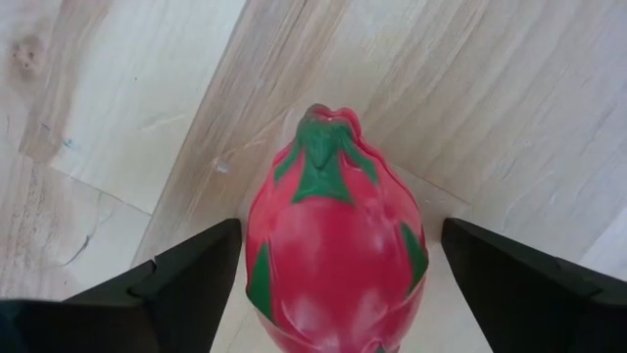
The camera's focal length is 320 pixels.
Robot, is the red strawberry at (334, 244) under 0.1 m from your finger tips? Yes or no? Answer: Yes
